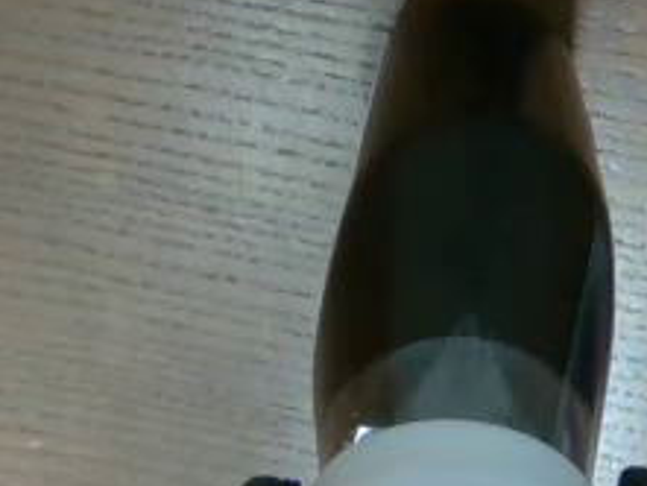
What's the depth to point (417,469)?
The camera is 3.2 in from point (417,469).
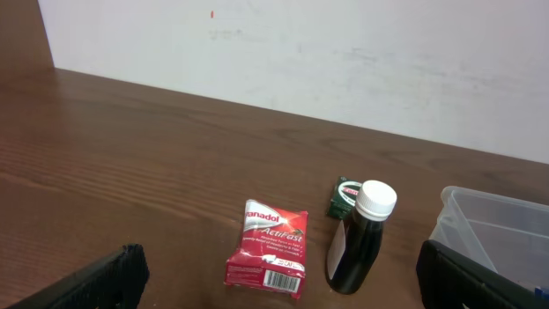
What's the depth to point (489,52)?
The camera is 20.1 in from point (489,52).
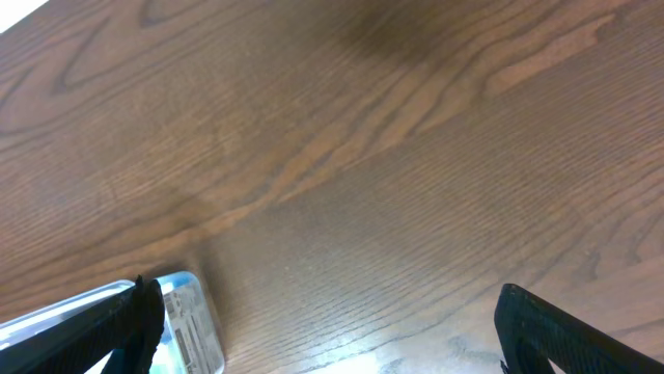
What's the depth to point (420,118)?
The camera is 12.3 in from point (420,118).
